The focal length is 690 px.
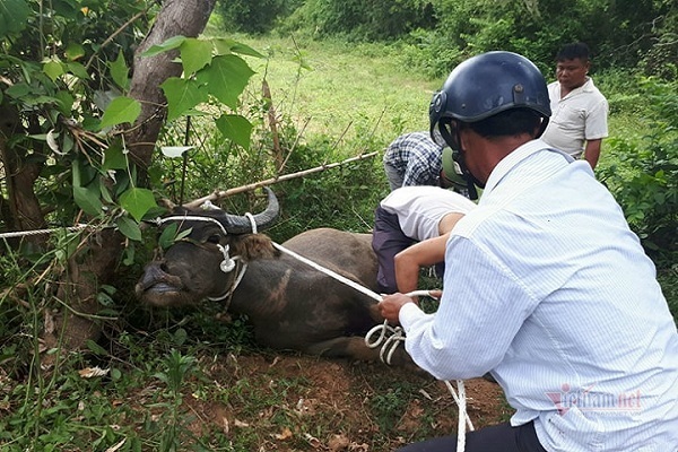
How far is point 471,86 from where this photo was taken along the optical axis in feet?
7.16

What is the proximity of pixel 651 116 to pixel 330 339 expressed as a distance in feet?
14.8

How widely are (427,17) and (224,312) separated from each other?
1930 cm

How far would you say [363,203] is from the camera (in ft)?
20.1

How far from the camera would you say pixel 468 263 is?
71.9 inches

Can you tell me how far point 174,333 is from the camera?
3.94 m

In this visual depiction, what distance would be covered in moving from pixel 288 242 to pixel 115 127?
2041mm

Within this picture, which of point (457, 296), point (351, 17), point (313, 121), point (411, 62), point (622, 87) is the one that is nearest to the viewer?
point (457, 296)

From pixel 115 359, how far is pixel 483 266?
2.55 meters

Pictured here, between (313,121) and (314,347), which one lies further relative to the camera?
(313,121)

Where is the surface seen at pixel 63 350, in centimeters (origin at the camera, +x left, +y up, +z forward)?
(139, -63, 351)

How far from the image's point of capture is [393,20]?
2208 centimetres

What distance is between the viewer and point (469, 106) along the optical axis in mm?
2146

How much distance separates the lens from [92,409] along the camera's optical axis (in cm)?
317

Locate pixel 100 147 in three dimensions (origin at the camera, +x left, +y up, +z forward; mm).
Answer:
(1072, 352, 3115)

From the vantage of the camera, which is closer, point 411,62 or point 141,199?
point 141,199

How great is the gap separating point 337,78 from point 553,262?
14.6 metres

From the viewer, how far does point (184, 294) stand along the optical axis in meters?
3.55

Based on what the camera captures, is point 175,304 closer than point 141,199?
No

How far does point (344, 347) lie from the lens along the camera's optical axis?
169 inches

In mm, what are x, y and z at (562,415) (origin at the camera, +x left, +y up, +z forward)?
(-612, -519, 1904)

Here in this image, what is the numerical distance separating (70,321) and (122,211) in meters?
0.90

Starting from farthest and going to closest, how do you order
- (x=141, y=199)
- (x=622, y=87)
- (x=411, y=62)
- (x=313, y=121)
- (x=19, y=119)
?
(x=411, y=62), (x=622, y=87), (x=313, y=121), (x=19, y=119), (x=141, y=199)
